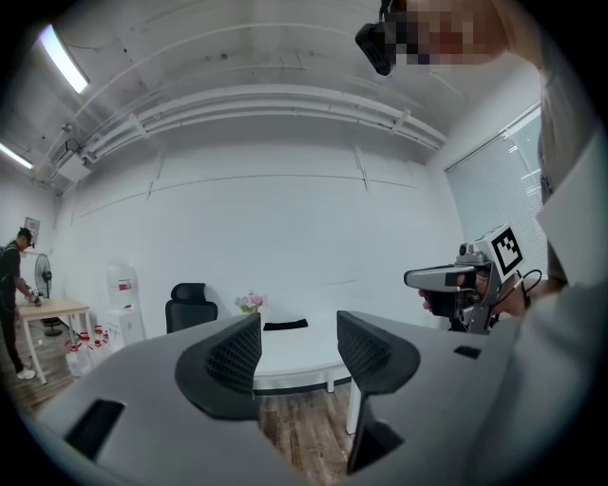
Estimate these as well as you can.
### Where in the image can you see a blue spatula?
no blue spatula in view

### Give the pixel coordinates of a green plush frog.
not in view

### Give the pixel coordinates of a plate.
not found

### Give the pixel coordinates of any table.
(295, 343)

